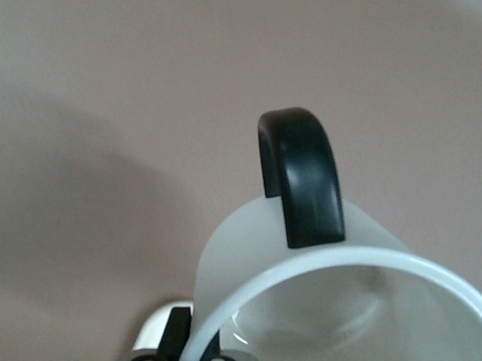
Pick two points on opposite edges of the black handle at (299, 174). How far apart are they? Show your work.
Real size ≈ 4.0 cm
Opposite edges: (289, 108), (310, 245)
Size in pixels = √((310 − 289)² + (245 − 108)²) = 139 px
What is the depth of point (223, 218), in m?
0.327
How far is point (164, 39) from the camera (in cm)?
31.4
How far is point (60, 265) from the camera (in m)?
0.302
